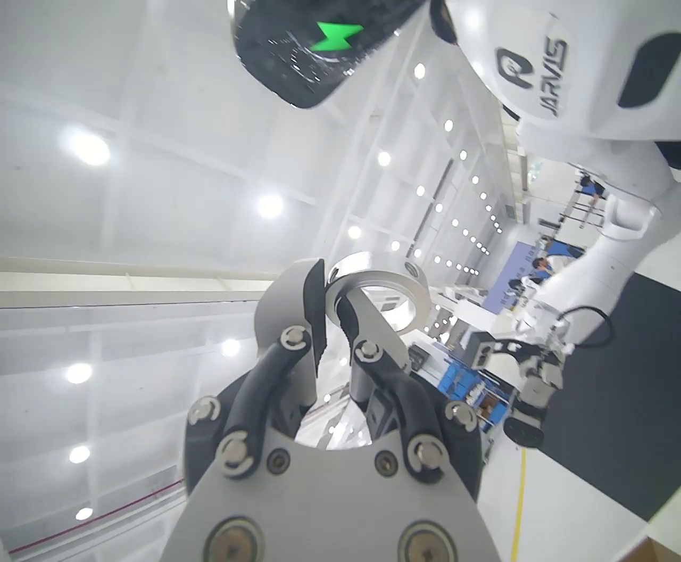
Work out how far the spot at x=133, y=130 is from the camera's viewpoint.
=> 3.81 m.
For this photo, is the spot at x=468, y=150 or the spot at x=129, y=493 closer to the camera?
=> The spot at x=129, y=493.
Of the two, the spot at x=158, y=131 and the spot at x=470, y=103, which one is farther back?
=> The spot at x=470, y=103.
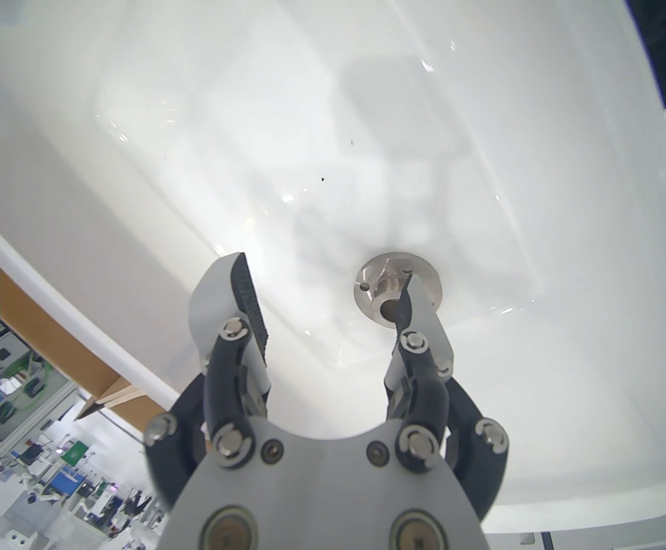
Work out how far the small metal flanged hub near x=374, y=289 is from the camera's viewpoint.
=> 0.15 m.
For this photo, is the spot at x=128, y=198 or the white tray near x=363, y=130 closer to the camera?
=> The white tray near x=363, y=130.
Of the two, the spot at x=298, y=73 and the spot at x=587, y=378, which one is farther back?
=> The spot at x=587, y=378.
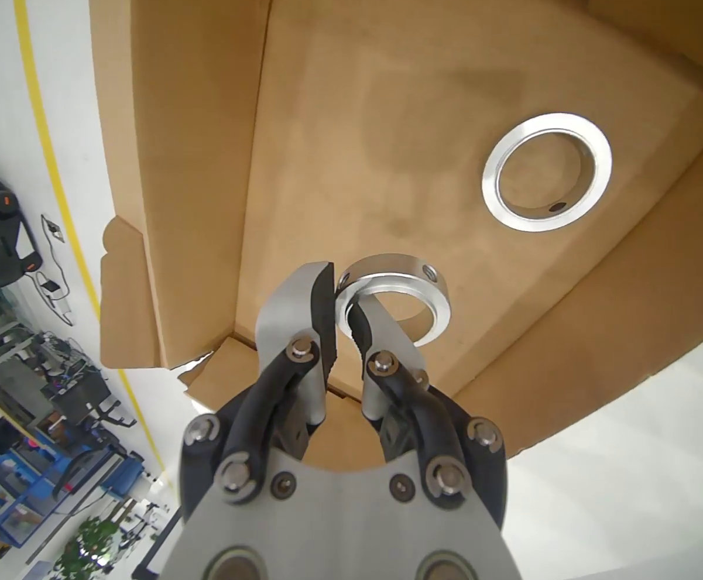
Work out how far the spot at x=125, y=65 is from the camera's viewpoint.
=> 0.10 m.
For this photo, is the spot at x=574, y=536 or the spot at x=631, y=86 closer to the camera?
=> The spot at x=631, y=86.
Of the two, the spot at x=456, y=223 and the spot at x=80, y=130, which one is farther back?
=> The spot at x=80, y=130.
